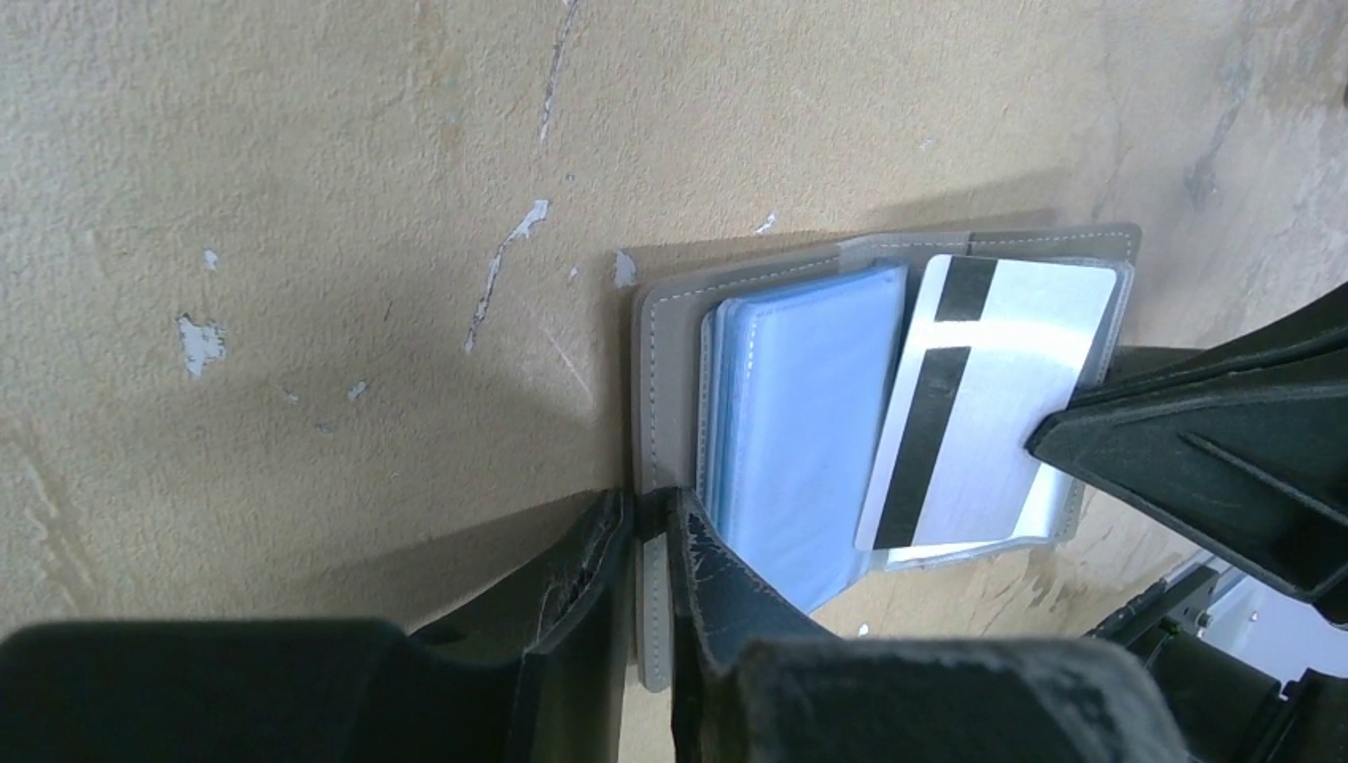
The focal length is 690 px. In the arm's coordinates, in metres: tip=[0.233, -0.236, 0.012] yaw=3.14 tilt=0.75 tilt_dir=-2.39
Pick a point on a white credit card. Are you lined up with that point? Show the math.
White credit card: pixel (1008, 313)
Spot straight below the gripper: (631, 490)
Error right in the image ≈ 0.095 m
Error up in the image ≈ 0.034 m
Image right, in the arm's axes = (cos(yaw), sin(yaw)) = (cos(3.14), sin(3.14)) = (-1.000, 0.002)
Image up, in the arm's axes = (-sin(yaw), cos(yaw)) = (-0.002, -1.000)
Move = error right · image right + error up · image up = 0.095 · (-1.000, 0.002) + 0.034 · (-0.002, -1.000) = (-0.095, -0.034) m
Target = tip + move = (0.233, -0.236) + (-0.095, -0.034) = (0.138, -0.270) m
Length of the move = √((-0.095)² + (-0.034)²) = 0.101 m
Lined up (within 0.02 m)? 0.101 ≥ 0.02, so no
